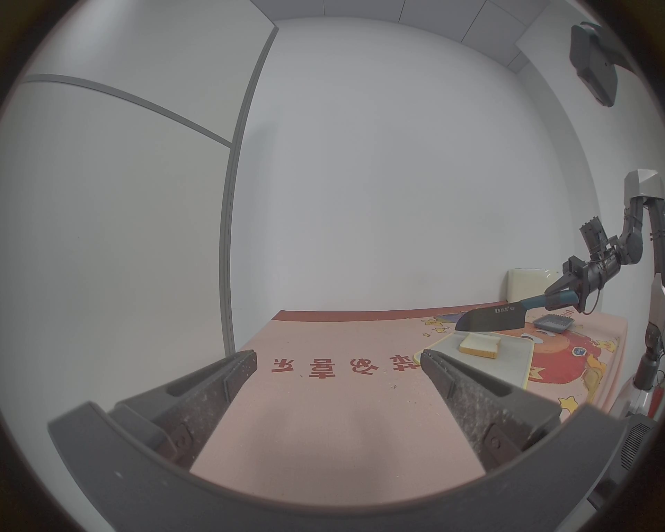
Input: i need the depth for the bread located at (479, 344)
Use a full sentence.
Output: The bread located at (479, 344) sits 0.293 m from the camera.
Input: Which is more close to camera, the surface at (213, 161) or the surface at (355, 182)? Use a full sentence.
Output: Between the surface at (213, 161) and the surface at (355, 182), the one that comes first in depth is the surface at (213, 161).
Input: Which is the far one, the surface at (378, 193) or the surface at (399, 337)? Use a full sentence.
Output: Depth comparison of the surface at (378, 193) and the surface at (399, 337): the farther is the surface at (378, 193).
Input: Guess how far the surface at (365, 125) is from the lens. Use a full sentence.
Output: The surface at (365, 125) is at a depth of 0.656 m.
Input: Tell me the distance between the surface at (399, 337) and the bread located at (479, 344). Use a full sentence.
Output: As the crow flies, the surface at (399, 337) to the bread located at (479, 344) is 0.183 m.
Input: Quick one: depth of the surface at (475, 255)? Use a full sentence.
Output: The surface at (475, 255) is at a depth of 0.667 m.
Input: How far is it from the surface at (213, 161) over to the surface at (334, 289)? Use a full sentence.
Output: The distance from the surface at (213, 161) to the surface at (334, 289) is 0.528 m.
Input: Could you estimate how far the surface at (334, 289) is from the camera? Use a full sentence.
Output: From where the picture was taken, the surface at (334, 289) is about 0.654 m away.
